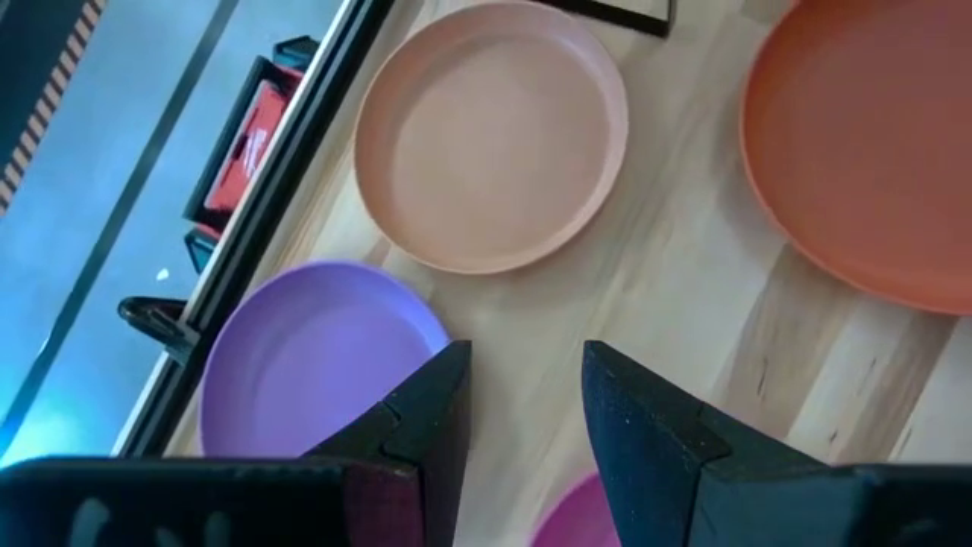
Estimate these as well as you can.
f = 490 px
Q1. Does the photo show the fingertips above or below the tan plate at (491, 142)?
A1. Below.

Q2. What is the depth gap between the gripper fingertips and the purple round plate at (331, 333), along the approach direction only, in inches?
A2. 8.4 in.

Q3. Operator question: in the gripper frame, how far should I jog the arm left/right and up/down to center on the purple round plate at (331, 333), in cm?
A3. 12.1 cm to the left, then 9.9 cm down.

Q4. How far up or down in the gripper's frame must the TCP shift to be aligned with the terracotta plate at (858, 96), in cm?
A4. 5.8 cm up.

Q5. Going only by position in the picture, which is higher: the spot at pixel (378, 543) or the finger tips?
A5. The finger tips.

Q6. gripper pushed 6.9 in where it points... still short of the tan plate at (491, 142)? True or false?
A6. True.

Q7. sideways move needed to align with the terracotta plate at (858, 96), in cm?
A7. 19.7 cm to the right.

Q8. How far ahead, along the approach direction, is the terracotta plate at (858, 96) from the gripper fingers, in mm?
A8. 196 mm.

